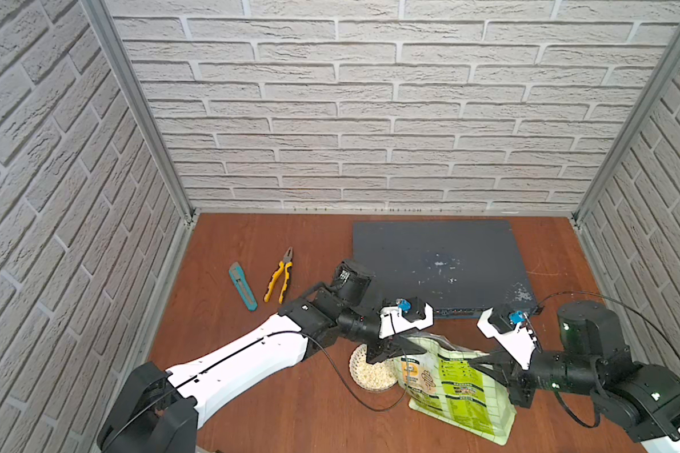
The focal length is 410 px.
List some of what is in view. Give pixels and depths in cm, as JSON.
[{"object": "yellow black pliers", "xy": [285, 264], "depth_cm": 109.2}, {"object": "teal utility knife", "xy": [236, 271], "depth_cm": 108.4}]
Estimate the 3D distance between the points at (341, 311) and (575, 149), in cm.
83.8
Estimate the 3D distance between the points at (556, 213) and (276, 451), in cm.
102.5
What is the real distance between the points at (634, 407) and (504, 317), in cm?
17.4
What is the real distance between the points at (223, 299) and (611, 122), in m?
1.072
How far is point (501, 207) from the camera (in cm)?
126.9
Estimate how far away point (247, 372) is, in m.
0.502
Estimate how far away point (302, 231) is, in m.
1.191
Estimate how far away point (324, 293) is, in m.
0.644
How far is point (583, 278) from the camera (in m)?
1.097
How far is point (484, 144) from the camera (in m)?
1.094
